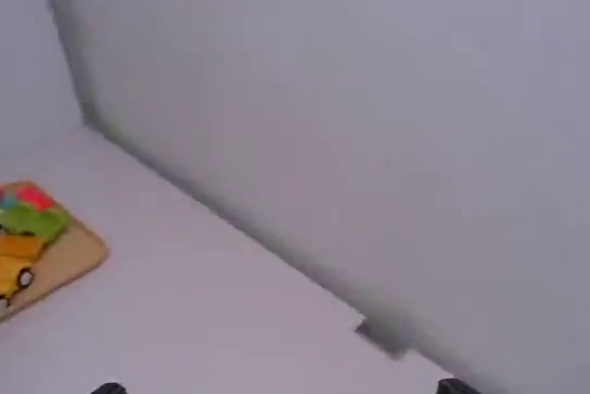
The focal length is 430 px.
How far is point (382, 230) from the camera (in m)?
0.50
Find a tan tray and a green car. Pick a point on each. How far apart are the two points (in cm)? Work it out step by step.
Tan tray: at (78, 251), depth: about 61.9 cm
Green car: at (22, 220), depth: about 62.5 cm
Offset across the image: about 9.7 cm
Depth offset = 62.5 - 61.9 = 0.6 cm
Total distance = sqrt(offset across the image^2 + depth offset^2) = sqrt(9.7^2 + 0.6^2) = 9.7 cm
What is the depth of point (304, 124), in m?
0.51
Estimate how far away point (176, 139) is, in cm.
72.5
